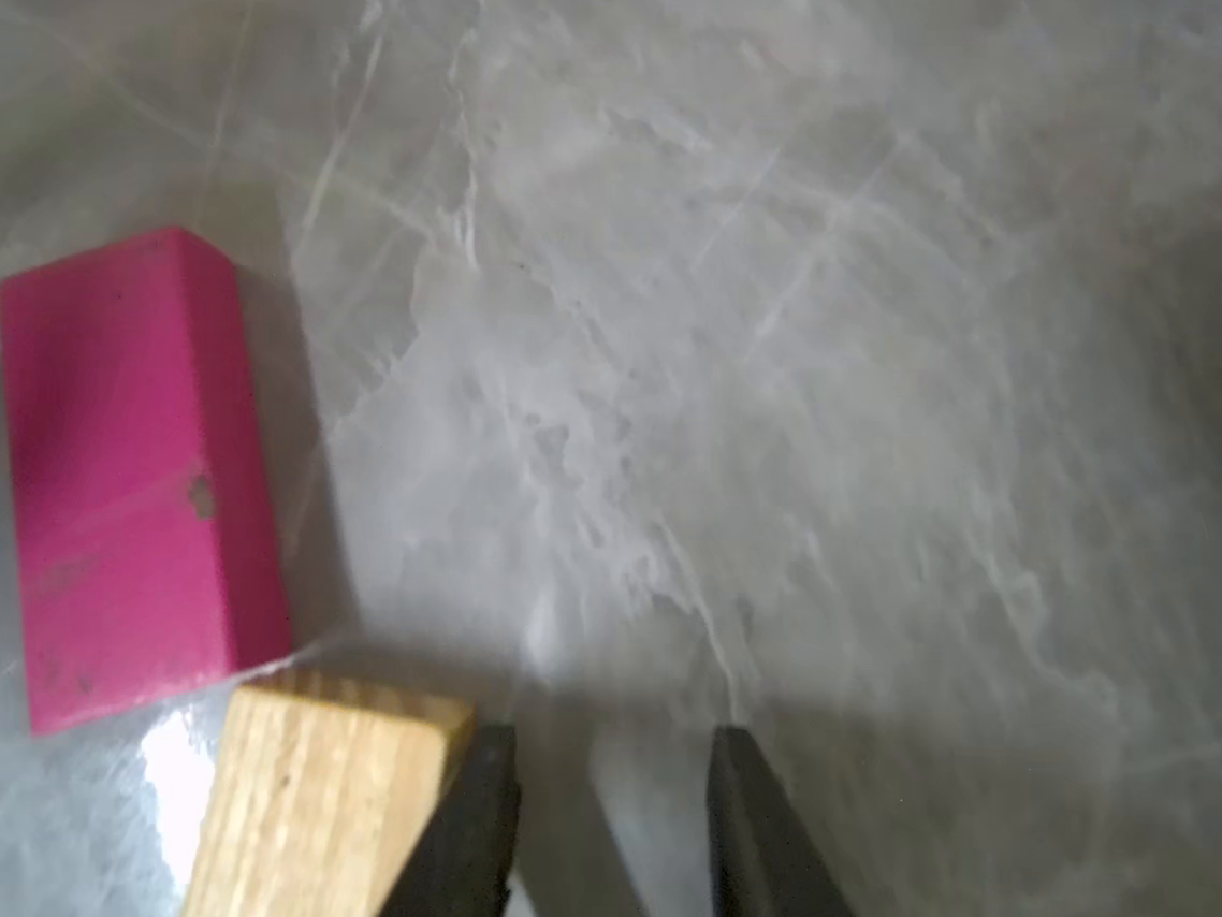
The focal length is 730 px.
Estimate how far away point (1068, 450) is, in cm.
10.5
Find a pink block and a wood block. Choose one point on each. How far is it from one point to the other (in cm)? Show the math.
Pink block: pixel (149, 577), depth ≈ 9.5 cm
Wood block: pixel (335, 755), depth ≈ 8.9 cm
Gap in the image plane ≈ 3.3 cm
Depth gap = 9.5 − 8.9 = 0.6 cm
Total distance = √(gap in the image plane² + depth gap²) = √(3.3² + 0.6²) = 3.4 cm
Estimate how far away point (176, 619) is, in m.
0.093
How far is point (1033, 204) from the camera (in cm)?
11.3
